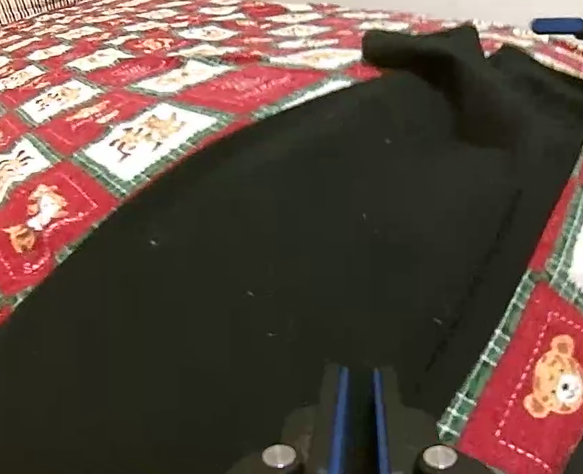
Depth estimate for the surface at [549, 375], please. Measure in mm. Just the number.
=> 137
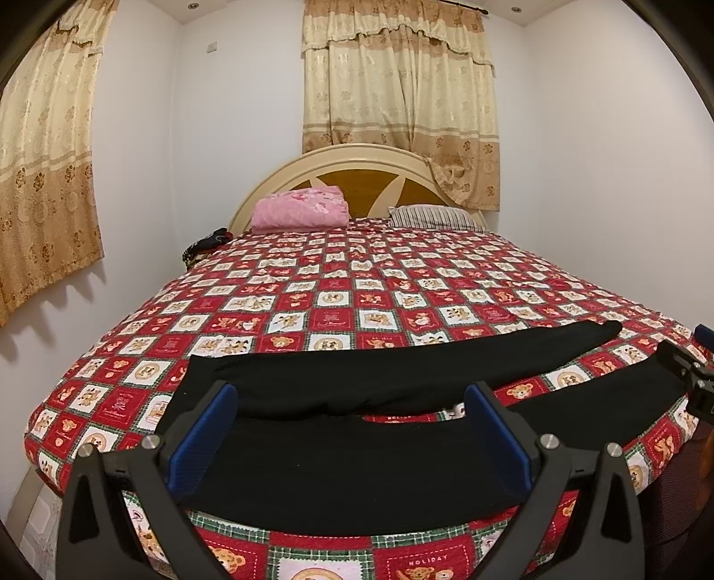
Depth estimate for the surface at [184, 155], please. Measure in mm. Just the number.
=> 1638
